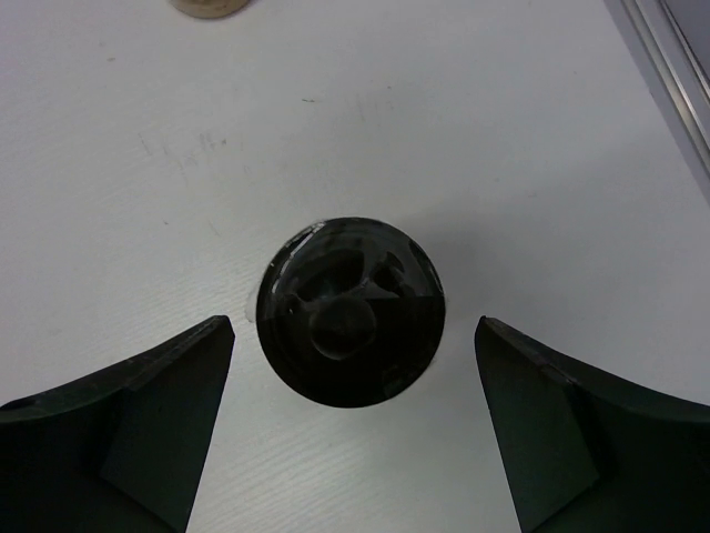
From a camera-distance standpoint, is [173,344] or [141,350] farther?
[141,350]

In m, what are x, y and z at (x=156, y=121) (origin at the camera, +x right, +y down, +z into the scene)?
(-0.114, -0.084, 0.254)

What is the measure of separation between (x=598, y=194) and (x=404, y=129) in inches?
4.58

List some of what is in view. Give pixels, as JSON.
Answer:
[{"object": "knob-cap bottle", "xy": [350, 311]}]

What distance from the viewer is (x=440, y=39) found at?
252 millimetres

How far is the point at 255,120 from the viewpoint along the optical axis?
0.253 m

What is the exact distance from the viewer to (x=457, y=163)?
0.249 meters

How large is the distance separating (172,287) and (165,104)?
107 mm

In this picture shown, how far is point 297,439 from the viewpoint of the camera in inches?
9.67

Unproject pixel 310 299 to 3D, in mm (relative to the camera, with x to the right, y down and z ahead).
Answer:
(-12, 10, 134)

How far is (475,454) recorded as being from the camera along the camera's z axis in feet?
0.797

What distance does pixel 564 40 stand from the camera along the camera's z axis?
0.821 feet

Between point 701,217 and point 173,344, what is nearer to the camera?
point 173,344

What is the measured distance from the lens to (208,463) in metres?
0.246

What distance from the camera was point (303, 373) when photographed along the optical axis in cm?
14.2

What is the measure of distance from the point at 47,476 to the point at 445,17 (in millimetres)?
276

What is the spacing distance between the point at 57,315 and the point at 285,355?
7.33 inches
